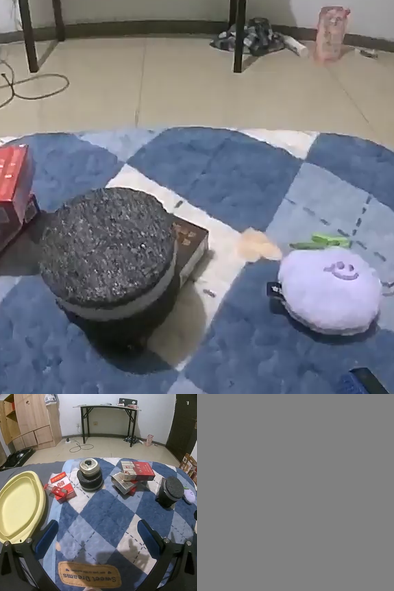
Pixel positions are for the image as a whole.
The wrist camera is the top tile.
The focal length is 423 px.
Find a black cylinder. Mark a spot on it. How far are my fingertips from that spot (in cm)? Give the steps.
Where the fingertips would meet: pixel (163, 371), depth ≈ 12.9 cm
Black cylinder: pixel (111, 262), depth ≈ 20.6 cm
Forward = object depth - fingertip depth = 20.6 - 12.9 = 7.7 cm
Right of the fingertips ≈ -2.4 cm
Down from the fingertips ≈ -3.3 cm
Distance = √(forward² + right² + down²) = √(7.7² + (-2.4)² + (-3.3)²) = 8.7 cm
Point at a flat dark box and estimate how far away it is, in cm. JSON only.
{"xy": [191, 242], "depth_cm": 27.2}
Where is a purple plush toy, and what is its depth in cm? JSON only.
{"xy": [331, 290], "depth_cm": 23.3}
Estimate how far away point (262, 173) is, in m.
0.34
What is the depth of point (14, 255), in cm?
30.8
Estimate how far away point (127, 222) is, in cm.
21.8
